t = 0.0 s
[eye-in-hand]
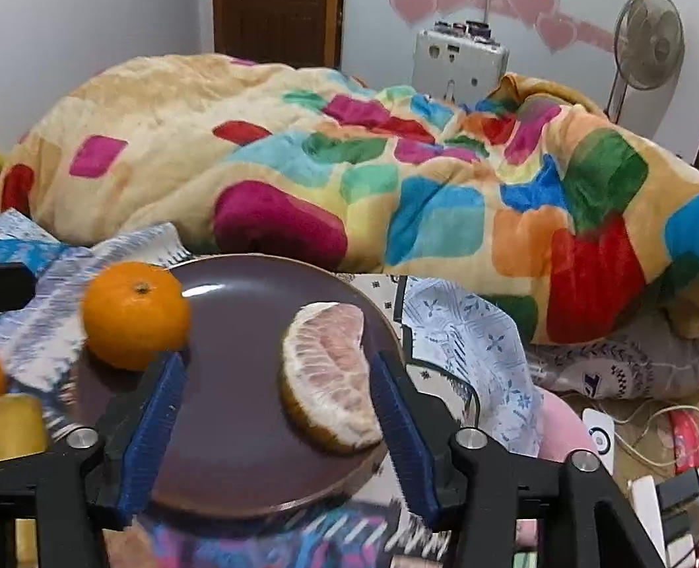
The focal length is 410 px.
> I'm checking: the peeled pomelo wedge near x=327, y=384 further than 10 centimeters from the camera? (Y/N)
Y
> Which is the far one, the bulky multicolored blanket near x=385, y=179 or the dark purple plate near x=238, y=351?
the bulky multicolored blanket
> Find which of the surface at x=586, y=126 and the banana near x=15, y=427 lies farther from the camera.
the surface at x=586, y=126
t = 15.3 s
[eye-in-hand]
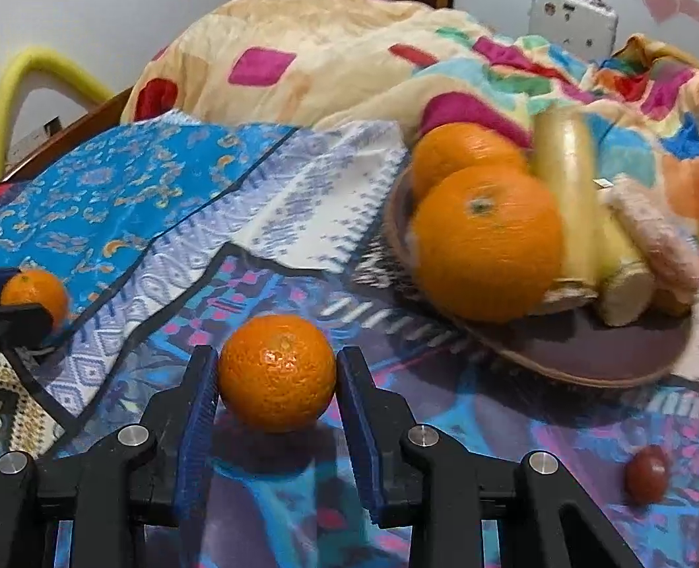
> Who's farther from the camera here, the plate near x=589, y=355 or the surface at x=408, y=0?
the surface at x=408, y=0
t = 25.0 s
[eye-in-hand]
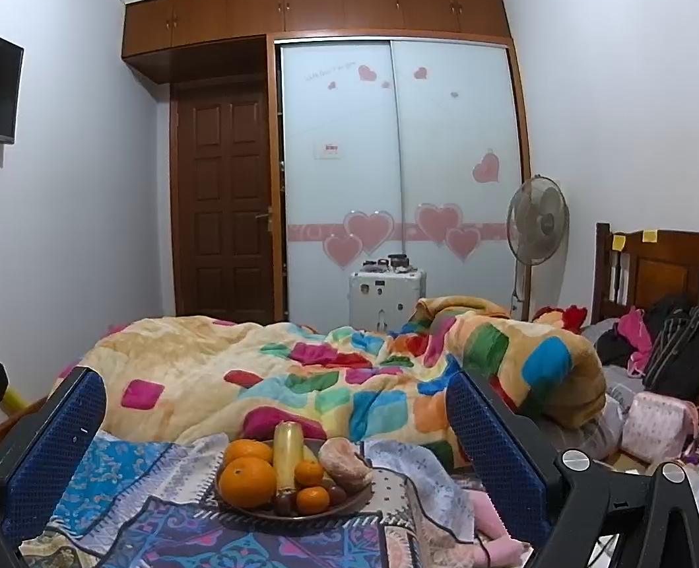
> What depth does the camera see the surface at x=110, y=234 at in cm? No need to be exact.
about 215 centimeters
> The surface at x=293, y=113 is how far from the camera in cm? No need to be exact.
about 224 centimeters
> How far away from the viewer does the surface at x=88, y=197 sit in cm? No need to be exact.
about 189 centimeters
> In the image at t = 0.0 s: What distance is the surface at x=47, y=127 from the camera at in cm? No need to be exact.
about 56 centimeters
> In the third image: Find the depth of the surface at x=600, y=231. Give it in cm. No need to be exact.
about 153 centimeters
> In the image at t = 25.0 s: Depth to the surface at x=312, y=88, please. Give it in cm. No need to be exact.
about 222 centimeters
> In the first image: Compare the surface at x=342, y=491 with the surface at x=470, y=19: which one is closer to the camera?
the surface at x=342, y=491
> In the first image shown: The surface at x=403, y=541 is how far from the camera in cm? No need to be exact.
about 17 centimeters
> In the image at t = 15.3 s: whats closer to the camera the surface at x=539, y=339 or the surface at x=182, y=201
the surface at x=539, y=339
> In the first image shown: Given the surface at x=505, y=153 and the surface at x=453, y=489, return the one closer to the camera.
the surface at x=453, y=489
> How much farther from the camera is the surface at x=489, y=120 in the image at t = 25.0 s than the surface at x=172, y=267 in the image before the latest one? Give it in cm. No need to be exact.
204 centimeters
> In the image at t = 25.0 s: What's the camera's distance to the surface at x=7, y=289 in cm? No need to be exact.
about 125 centimeters
